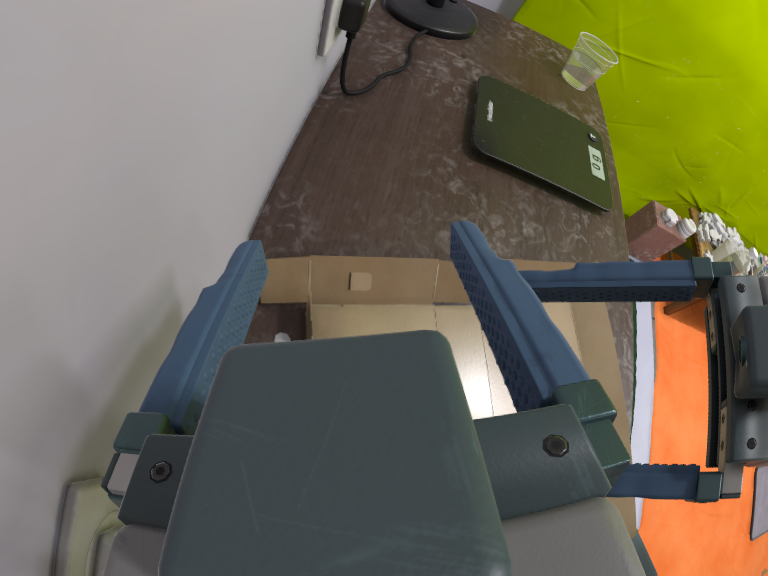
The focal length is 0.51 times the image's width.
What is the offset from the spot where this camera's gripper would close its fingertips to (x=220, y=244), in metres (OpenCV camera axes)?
(-0.109, -0.015, 0.104)

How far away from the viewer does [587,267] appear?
175mm

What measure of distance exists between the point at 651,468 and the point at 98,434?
0.794ft

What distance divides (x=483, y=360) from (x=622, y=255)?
27.3 cm

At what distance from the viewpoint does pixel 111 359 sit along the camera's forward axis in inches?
5.71

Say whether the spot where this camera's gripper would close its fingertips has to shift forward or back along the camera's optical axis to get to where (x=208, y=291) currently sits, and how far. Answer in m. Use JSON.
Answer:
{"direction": "back", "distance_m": 0.041}

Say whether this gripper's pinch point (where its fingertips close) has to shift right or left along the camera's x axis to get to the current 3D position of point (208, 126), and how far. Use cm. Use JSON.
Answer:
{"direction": "left", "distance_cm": 8.0}

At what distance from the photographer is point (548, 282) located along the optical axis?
0.183m

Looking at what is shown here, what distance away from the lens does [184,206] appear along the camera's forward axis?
0.186 m

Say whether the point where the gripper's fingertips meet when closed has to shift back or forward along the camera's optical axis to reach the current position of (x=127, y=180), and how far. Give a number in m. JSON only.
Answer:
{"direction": "back", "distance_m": 0.045}

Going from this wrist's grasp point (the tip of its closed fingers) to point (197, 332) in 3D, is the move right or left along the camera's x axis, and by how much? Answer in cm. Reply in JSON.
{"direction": "left", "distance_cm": 4.3}

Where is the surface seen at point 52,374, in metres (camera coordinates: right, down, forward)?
(-0.116, 0.030, 0.100)

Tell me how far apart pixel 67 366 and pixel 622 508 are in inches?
18.40

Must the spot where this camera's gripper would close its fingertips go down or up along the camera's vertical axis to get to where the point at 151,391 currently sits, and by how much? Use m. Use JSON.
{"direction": "down", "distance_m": 0.044}

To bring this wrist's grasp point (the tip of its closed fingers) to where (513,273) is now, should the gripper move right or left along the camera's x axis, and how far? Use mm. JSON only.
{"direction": "right", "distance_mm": 54}

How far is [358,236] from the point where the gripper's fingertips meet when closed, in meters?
0.203

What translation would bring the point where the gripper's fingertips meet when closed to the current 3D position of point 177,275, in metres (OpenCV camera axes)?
(-0.108, 0.010, 0.037)

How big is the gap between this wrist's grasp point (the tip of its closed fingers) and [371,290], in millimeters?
174

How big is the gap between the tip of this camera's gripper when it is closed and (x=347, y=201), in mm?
223

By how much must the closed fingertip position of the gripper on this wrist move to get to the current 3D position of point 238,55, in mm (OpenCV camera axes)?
(-67, -108, 9)
